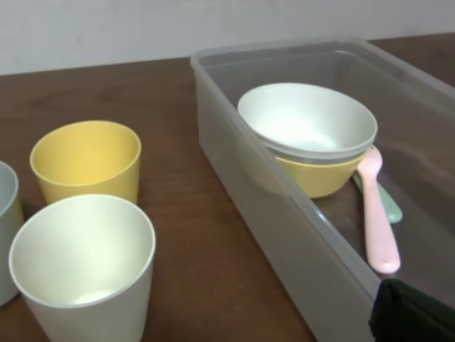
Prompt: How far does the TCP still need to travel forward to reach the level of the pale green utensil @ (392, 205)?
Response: 22.0 centimetres

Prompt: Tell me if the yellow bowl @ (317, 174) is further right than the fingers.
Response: yep

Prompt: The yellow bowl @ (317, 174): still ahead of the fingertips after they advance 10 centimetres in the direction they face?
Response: yep

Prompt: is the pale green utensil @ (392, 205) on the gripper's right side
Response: yep

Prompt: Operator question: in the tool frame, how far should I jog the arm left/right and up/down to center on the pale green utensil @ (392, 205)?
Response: 18.8 centimetres right, 11.3 centimetres down

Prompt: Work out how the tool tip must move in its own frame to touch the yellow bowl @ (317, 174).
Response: 11.7 centimetres right, 8.1 centimetres down, 21.5 centimetres forward

